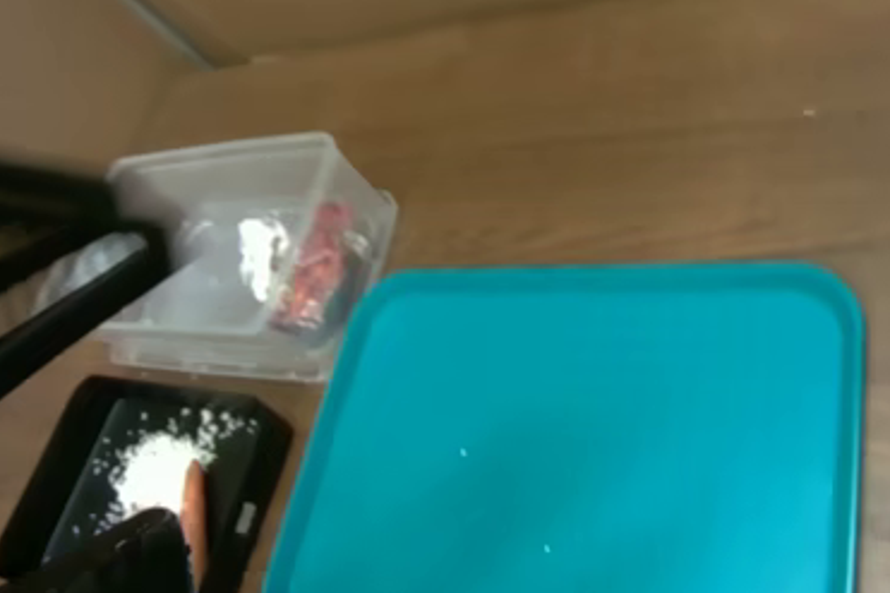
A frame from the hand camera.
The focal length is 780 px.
The fingertips would draw level with the teal plastic tray near 567,538 after a forward move of 31.5 cm.
The lateral offset of the teal plastic tray near 567,538 from the gripper fingertips is 0.5 cm to the right.
